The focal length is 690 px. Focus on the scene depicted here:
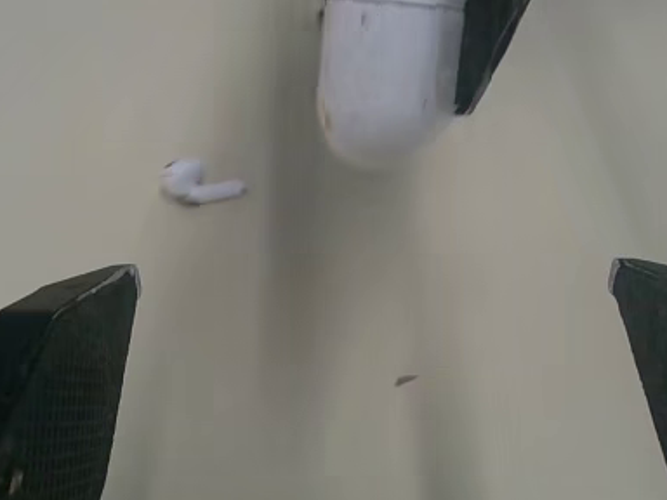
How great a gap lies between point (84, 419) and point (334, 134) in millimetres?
71

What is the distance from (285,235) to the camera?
0.235m

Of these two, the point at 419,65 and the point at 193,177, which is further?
the point at 193,177

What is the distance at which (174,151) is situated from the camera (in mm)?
262

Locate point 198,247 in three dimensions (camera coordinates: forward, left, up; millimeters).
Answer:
(234, 46, 1)

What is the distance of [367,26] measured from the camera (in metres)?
0.121

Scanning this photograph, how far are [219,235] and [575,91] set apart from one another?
0.497ft

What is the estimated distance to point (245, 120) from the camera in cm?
27.0

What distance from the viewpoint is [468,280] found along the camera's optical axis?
22.2cm

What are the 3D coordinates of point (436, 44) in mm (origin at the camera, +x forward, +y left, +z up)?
(121, -18, 37)

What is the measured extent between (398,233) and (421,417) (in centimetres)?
6.5

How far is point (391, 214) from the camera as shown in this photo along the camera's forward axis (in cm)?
23.9

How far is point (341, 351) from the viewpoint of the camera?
0.685 ft

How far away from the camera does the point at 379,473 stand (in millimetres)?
187

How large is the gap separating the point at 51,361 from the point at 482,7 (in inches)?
3.59

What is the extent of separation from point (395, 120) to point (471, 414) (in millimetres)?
104

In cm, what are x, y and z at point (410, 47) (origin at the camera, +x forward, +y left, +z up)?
(12.1, -1.4, 3.6)

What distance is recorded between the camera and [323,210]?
0.241 m
